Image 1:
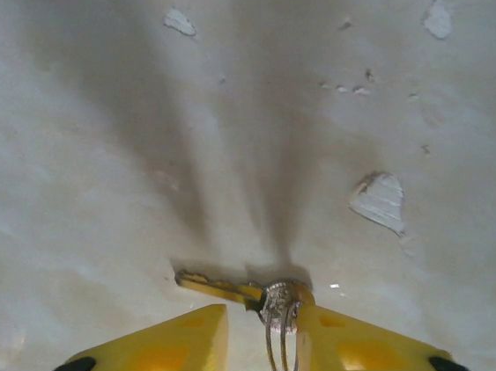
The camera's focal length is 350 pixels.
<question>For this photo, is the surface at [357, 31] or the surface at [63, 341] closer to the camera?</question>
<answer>The surface at [357, 31]</answer>
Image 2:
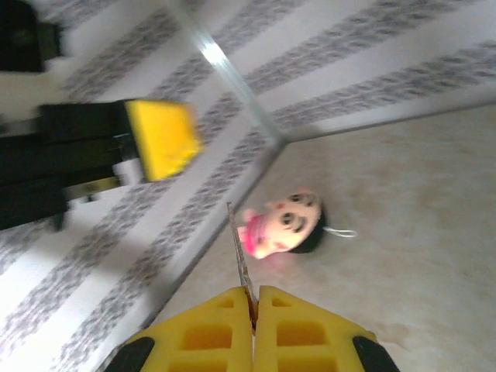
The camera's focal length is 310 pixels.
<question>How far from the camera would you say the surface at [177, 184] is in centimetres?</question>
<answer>81.7 centimetres</answer>
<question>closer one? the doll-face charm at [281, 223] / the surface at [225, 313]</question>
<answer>The surface at [225, 313]</answer>
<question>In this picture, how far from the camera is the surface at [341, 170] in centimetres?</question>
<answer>65.8 centimetres</answer>
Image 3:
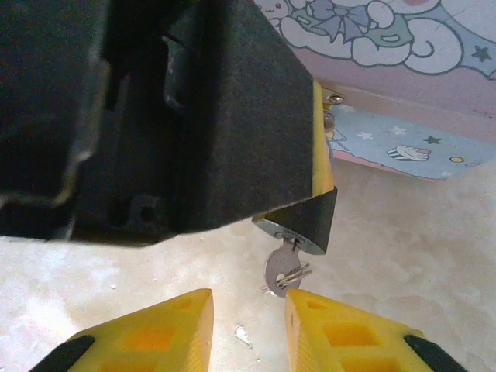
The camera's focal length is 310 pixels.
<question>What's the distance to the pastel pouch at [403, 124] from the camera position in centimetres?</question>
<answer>12.1 centimetres</answer>
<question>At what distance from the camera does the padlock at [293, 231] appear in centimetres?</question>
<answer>10.4 centimetres</answer>
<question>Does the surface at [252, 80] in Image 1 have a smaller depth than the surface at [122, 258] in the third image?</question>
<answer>Yes</answer>
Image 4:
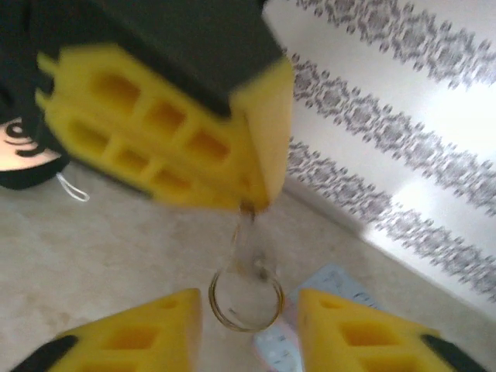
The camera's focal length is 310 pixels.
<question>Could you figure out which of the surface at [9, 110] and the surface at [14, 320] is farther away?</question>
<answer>The surface at [14, 320]</answer>
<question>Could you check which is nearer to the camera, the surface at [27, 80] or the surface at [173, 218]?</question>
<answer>The surface at [27, 80]</answer>
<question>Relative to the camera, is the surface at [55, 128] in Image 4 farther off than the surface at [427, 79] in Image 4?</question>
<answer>No</answer>
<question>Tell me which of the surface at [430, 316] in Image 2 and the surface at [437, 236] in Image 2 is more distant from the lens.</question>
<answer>The surface at [437, 236] in Image 2</answer>
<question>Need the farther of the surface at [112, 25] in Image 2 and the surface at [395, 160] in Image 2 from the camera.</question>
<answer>The surface at [112, 25] in Image 2</answer>
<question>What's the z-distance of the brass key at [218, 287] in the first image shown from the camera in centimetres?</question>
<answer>9.7 centimetres</answer>
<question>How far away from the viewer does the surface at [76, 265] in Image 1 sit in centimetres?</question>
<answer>9.8 centimetres</answer>
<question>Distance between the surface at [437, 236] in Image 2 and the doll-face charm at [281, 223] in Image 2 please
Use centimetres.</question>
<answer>22.4 centimetres</answer>
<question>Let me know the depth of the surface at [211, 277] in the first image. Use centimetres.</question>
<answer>9.7 centimetres</answer>
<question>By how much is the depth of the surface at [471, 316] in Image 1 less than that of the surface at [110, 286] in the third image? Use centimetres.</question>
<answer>6.7 centimetres</answer>
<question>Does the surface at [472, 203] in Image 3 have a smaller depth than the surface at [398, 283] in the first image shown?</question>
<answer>No</answer>
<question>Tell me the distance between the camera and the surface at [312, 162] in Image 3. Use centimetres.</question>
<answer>8.2 centimetres</answer>
